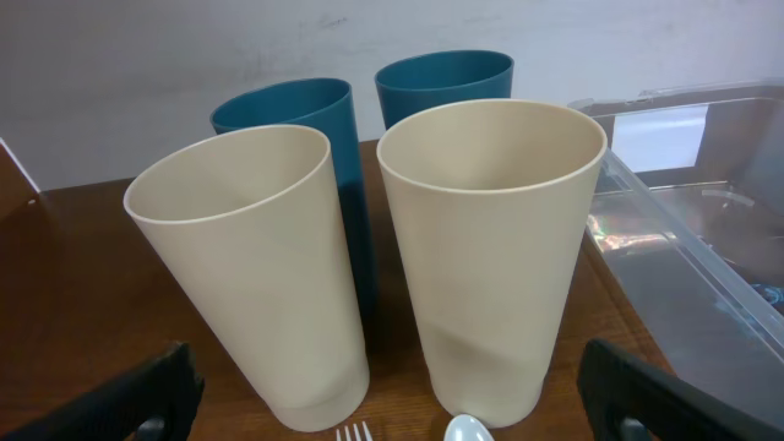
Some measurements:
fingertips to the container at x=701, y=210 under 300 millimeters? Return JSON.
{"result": false}

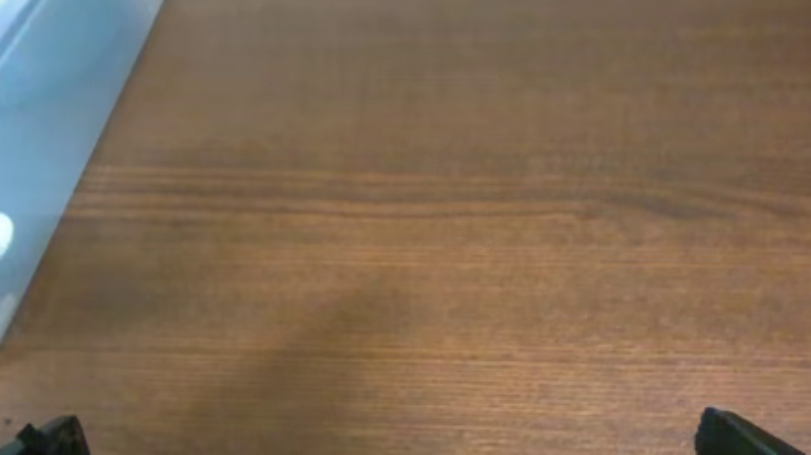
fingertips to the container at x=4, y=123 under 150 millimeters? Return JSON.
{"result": false}

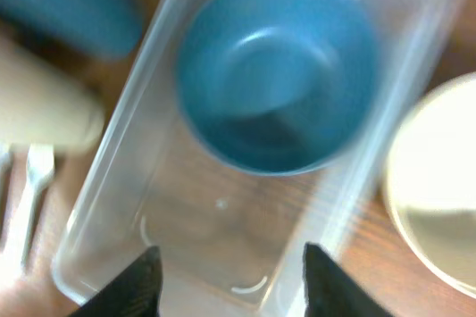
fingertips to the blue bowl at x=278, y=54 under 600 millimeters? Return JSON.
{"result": true}

